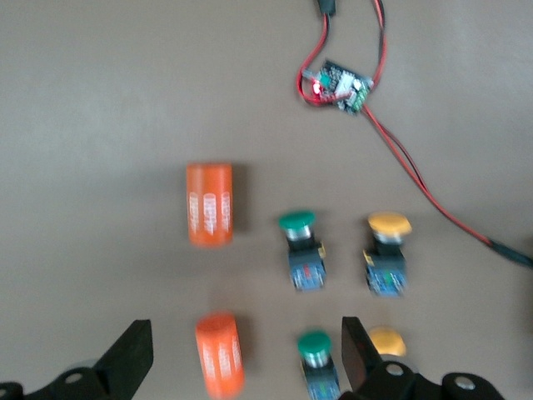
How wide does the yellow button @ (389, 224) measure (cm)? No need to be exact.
The yellow button @ (389, 224): about 4 cm.

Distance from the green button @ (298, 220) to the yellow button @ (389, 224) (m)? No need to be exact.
I get 0.09 m.

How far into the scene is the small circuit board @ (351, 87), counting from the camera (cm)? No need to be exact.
The depth is 30 cm.

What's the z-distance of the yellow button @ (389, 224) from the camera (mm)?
Its depth is about 316 mm.

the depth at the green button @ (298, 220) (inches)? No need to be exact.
It's 13 in away.

